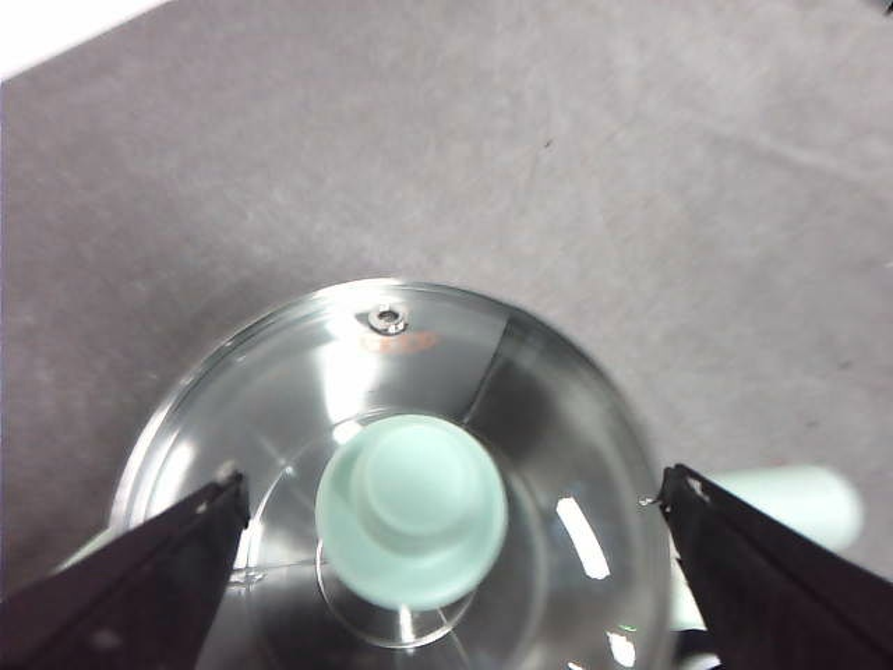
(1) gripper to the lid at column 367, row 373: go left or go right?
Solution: left
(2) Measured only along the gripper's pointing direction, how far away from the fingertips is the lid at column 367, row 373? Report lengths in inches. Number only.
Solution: 4.1
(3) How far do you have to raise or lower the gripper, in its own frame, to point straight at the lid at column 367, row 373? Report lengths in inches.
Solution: 0.9 down
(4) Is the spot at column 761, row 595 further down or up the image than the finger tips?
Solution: down
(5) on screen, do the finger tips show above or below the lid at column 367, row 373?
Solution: below
